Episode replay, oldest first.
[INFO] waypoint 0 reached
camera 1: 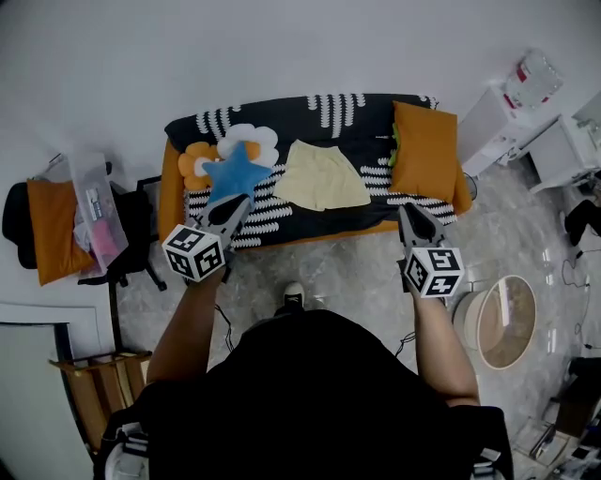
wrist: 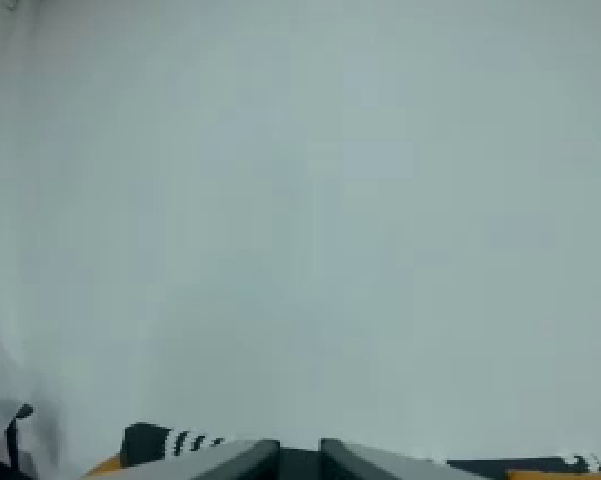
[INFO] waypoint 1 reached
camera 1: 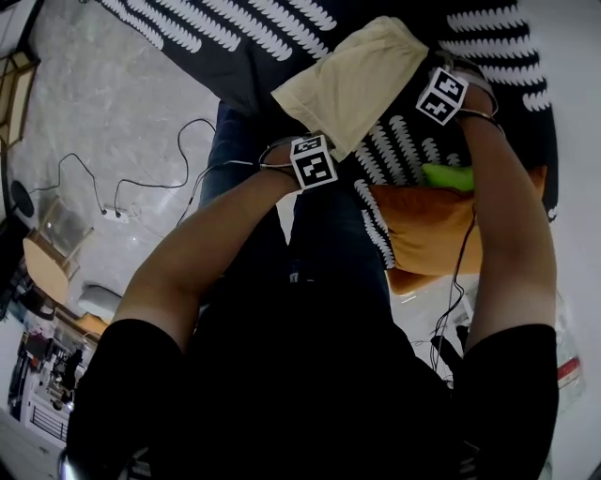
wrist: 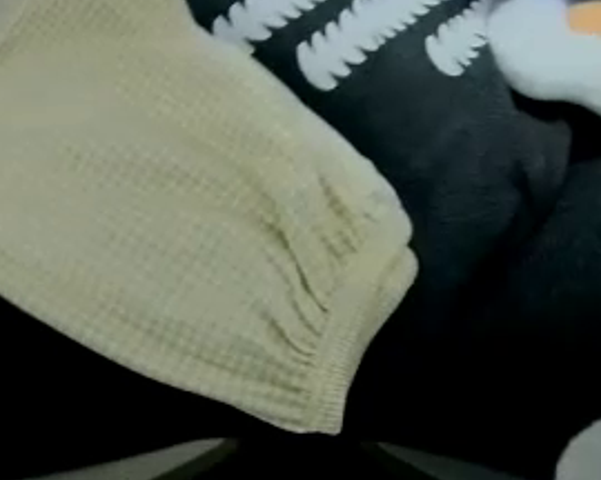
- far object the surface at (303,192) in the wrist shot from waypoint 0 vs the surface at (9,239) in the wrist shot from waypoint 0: The surface at (9,239) in the wrist shot from waypoint 0
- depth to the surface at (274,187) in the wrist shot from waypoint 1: 18.0 centimetres
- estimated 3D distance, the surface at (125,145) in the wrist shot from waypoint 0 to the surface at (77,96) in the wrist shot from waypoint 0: 41.4 centimetres
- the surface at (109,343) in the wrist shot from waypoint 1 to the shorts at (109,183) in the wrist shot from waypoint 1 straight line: 8.1 centimetres
